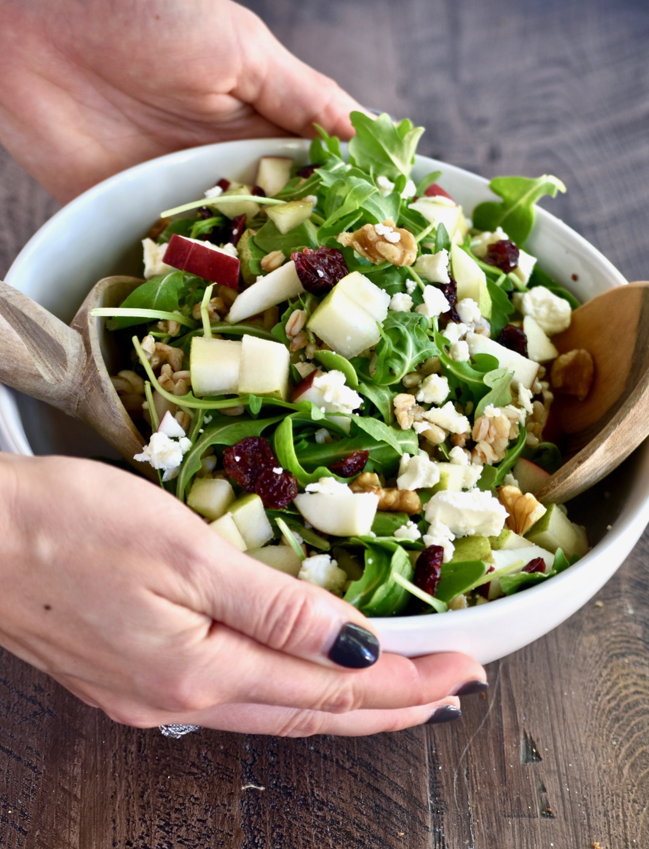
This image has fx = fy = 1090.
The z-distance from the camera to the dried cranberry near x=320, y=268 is 0.347 meters.
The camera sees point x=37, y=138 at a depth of 0.457 meters.
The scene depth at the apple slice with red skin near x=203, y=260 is 0.370 meters.
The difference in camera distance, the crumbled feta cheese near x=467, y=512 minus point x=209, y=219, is -0.073 meters.
